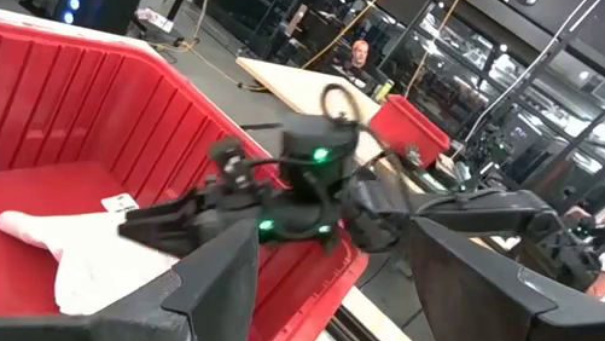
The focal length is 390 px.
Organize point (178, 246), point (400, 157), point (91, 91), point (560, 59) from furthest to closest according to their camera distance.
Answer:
point (560, 59) > point (400, 157) > point (91, 91) > point (178, 246)

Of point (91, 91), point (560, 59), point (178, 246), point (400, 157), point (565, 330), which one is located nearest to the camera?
point (565, 330)

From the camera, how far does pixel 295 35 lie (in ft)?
13.867

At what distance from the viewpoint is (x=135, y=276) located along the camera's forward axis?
1.529 ft

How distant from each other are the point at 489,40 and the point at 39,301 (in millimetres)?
4819

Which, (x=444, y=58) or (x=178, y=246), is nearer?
(x=178, y=246)

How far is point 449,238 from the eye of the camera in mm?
91

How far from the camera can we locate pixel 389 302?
256.9 cm

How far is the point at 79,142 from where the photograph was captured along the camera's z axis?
556 millimetres

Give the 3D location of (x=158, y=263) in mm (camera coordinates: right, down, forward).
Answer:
(-192, 123, 517)

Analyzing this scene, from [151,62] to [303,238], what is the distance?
34.9 cm

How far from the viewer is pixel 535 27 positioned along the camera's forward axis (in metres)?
4.141

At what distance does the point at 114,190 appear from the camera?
586mm

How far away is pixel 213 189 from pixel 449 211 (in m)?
0.262

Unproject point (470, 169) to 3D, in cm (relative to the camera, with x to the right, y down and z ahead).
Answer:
(98.6, -0.3, 230.9)

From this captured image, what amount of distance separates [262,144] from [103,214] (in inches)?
111.62

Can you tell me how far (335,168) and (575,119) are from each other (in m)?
4.727

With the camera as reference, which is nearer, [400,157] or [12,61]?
[12,61]

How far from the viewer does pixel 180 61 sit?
3.662m

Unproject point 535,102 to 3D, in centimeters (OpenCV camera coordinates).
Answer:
(250.6, -73.4, 421.7)

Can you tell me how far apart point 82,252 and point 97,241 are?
50mm

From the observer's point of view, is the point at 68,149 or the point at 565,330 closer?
the point at 565,330

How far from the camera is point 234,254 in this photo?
3.19 inches
